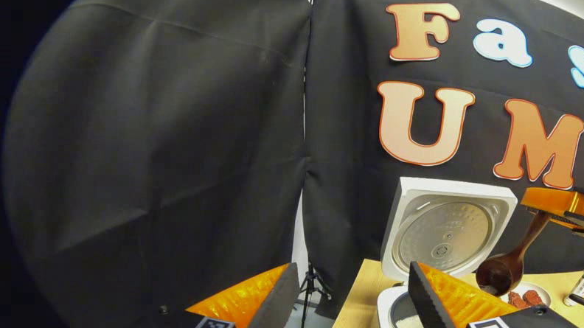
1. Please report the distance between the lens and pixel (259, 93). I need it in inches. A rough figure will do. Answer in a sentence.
I'd say 26 inches.
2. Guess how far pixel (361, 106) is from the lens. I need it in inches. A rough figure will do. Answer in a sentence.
The depth is 32 inches.
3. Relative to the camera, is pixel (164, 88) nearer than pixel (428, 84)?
Yes.
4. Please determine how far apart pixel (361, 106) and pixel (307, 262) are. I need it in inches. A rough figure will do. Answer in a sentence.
They're about 33 inches apart.
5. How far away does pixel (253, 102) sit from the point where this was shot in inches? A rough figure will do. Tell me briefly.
25 inches or so.
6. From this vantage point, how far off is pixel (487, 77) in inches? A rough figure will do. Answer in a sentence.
The camera is 21 inches from pixel (487, 77).
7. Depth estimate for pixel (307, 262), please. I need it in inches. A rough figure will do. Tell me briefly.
About 41 inches.
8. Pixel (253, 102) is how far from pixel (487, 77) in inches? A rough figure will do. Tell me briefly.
~29 inches
